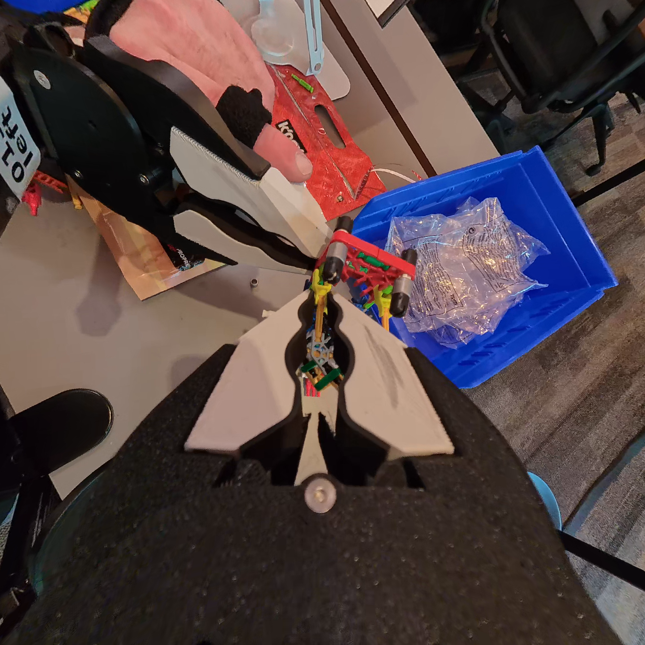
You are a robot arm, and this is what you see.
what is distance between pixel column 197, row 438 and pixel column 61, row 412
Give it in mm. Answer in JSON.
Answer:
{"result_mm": 285}
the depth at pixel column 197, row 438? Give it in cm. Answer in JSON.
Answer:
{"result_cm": 6.5}
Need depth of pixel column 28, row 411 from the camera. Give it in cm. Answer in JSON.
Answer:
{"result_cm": 24.3}
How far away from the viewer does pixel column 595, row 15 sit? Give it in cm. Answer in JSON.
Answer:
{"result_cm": 82.9}
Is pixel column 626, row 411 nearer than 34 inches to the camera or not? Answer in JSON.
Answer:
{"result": false}
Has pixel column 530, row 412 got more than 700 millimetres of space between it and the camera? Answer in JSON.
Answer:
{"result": true}
